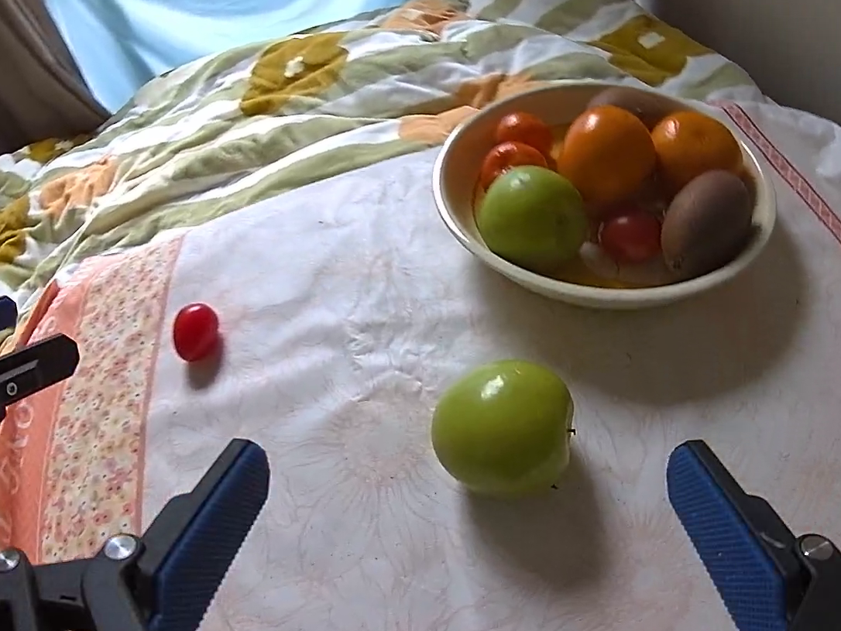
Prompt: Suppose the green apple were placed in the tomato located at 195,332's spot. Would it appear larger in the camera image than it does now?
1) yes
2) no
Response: 2)

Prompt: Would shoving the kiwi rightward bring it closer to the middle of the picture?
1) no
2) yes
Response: 1)

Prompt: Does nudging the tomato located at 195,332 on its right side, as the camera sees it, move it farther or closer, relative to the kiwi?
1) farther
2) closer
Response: 1)

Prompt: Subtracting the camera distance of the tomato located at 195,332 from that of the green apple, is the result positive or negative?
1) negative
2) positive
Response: 1)

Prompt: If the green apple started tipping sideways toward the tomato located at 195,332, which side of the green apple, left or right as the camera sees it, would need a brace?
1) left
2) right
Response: 1)

